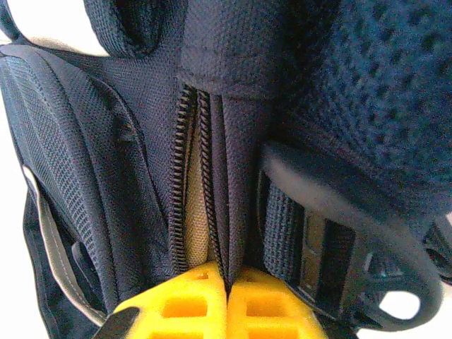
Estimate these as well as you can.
Must the buckle strap at pixel [331, 247] travel right to line up horizontally with the gripper, which stays where it is?
A. No
B. Yes

A

For moving the open zip teeth at pixel [180, 176] to the buckle strap at pixel [331, 247], state the direction in the image: up or down.
A. down
B. up

A

Would a person carrying the open zip teeth at pixel [180, 176] over to the buckle strap at pixel [331, 247] have to move it toward the right or the left side of the photo?
A. right
B. left

A

